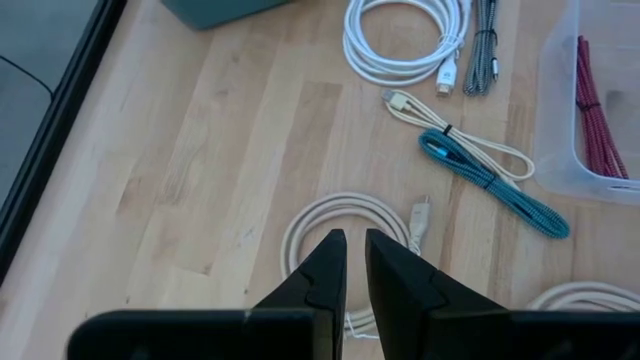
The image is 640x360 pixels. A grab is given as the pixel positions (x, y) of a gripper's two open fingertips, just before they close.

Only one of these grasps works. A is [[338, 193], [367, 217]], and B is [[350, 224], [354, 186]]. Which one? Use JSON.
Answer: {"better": "B", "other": "too_narrow"}

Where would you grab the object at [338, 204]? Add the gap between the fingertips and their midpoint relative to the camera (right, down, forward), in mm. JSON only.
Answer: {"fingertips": [[347, 182], [355, 228]], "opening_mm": 50, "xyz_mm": [31, 23, 347]}

